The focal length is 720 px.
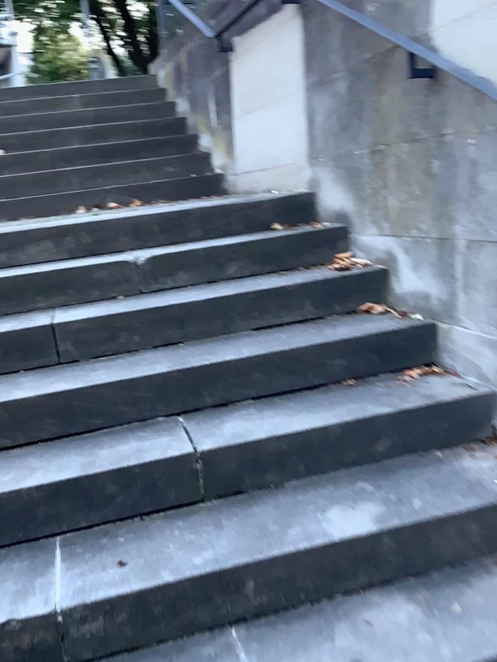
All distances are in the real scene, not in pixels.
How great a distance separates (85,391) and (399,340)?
1007 mm

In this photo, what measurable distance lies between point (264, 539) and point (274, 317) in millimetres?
1009

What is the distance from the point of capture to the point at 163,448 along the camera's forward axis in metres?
1.96

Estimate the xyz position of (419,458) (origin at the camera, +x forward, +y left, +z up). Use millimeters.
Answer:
(2044, -486, -364)

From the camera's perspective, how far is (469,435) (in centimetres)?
209

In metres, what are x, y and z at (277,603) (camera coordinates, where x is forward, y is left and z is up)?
(1.66, -0.07, -0.63)

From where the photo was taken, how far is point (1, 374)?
7.63ft

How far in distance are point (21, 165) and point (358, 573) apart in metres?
3.80

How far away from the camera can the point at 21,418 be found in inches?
83.1

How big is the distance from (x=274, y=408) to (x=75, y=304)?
2.95ft

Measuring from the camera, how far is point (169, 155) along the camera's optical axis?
495cm

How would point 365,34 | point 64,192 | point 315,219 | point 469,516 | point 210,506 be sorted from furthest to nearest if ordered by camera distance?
point 64,192 → point 315,219 → point 365,34 → point 210,506 → point 469,516

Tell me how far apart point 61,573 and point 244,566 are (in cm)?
43

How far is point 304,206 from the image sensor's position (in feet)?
10.3

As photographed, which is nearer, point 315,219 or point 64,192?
point 315,219

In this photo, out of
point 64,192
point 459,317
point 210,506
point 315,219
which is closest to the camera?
point 210,506

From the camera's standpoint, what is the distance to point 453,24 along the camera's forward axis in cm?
214

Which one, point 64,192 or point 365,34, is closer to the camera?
point 365,34

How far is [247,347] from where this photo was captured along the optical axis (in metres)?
2.32

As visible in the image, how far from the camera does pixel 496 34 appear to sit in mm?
1942

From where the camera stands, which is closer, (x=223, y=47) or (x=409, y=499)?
(x=409, y=499)

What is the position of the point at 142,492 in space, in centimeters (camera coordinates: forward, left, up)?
(189, 28, -42)

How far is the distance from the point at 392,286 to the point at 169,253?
2.89 feet
